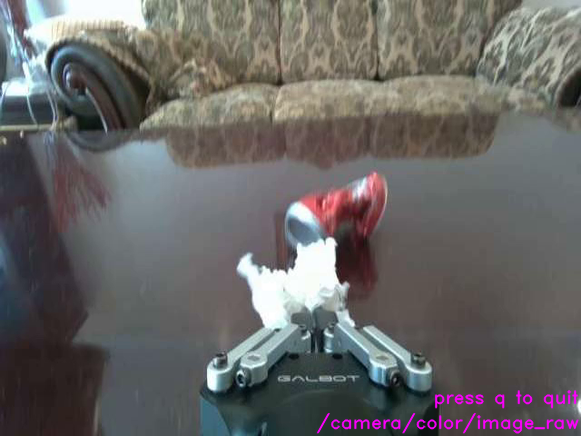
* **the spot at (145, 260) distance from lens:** 13.9 inches
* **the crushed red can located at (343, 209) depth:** 13.1 inches
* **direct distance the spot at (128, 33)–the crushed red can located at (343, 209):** 52.3 inches
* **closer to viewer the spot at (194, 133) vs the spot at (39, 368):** the spot at (39, 368)
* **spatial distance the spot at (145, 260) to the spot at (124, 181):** 9.2 inches
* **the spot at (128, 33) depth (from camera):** 49.0 inches
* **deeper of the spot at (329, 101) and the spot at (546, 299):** the spot at (329, 101)
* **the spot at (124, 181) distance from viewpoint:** 20.8 inches
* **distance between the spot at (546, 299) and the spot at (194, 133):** 27.6 inches
